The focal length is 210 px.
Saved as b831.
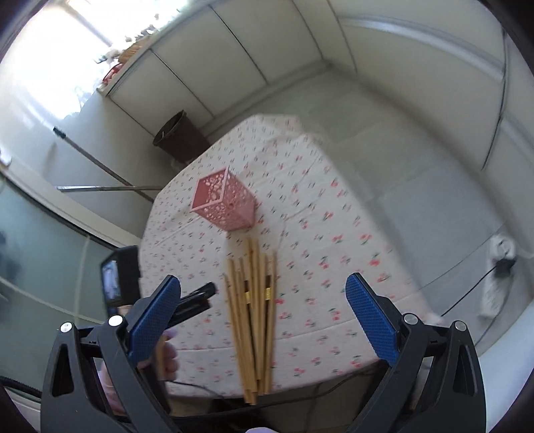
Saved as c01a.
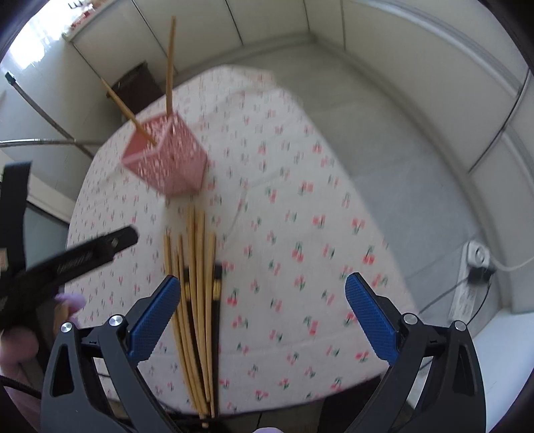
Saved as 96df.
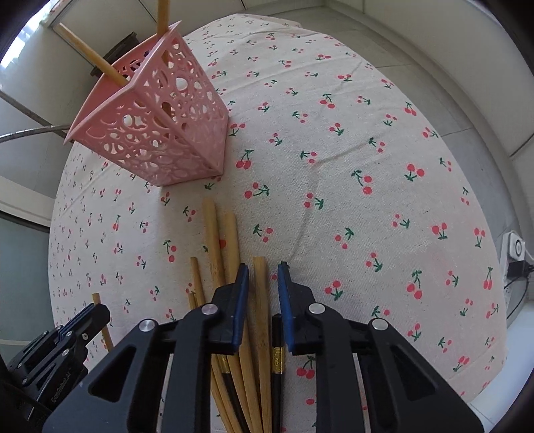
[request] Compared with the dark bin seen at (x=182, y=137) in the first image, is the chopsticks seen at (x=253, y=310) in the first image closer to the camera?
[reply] Yes
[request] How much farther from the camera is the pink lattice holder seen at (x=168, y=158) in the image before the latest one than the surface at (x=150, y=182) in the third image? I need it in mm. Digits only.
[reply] 53
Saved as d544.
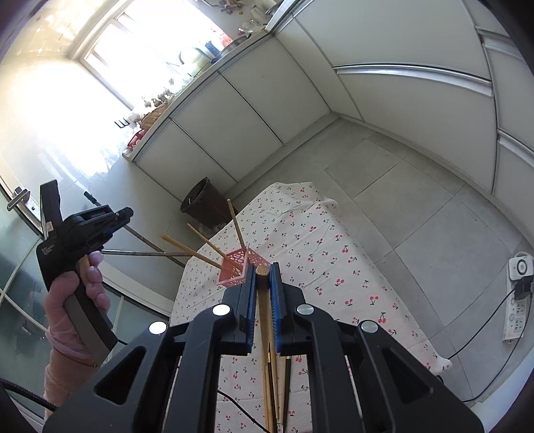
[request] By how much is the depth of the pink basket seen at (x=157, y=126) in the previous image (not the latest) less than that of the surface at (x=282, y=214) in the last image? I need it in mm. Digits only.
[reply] 456
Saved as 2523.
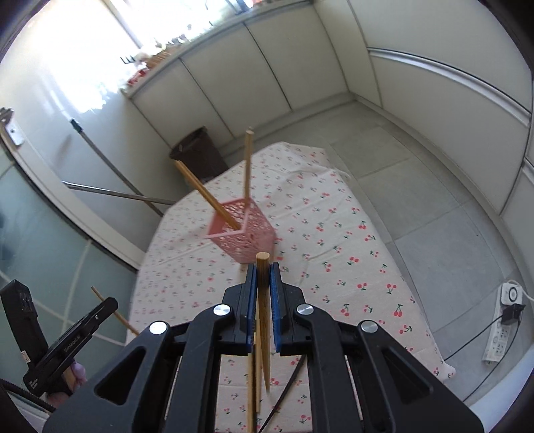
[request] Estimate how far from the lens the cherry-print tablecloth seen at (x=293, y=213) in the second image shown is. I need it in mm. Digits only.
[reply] 231
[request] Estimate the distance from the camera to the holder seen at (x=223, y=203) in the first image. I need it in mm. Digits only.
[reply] 323
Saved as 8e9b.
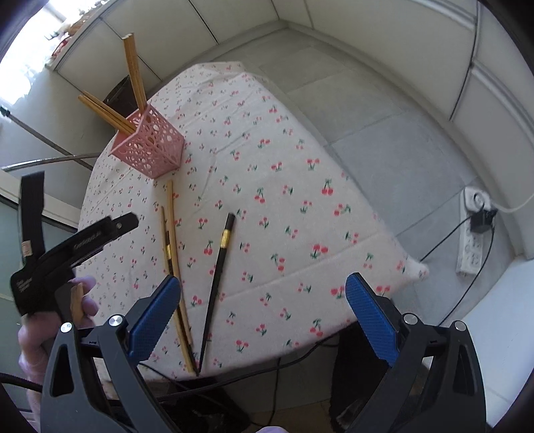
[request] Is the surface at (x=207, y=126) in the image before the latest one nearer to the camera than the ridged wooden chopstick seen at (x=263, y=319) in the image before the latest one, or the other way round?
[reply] ridged wooden chopstick seen at (x=263, y=319) in the image before the latest one
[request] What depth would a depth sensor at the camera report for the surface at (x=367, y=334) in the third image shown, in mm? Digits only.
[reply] 63
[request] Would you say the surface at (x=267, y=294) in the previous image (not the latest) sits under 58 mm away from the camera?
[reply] No
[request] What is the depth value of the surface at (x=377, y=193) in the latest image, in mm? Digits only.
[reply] 436
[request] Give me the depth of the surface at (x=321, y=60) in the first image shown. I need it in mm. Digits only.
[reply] 972
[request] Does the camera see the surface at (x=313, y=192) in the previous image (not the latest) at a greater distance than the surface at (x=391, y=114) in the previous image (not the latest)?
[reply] No
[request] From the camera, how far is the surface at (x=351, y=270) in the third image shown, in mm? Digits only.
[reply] 114
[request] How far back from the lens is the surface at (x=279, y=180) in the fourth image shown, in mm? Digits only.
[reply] 1237
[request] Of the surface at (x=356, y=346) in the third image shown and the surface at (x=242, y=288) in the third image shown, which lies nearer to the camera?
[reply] surface at (x=356, y=346) in the third image shown
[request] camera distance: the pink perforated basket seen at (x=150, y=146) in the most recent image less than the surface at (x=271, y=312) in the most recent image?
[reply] No
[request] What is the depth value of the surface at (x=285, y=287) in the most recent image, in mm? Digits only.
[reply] 194
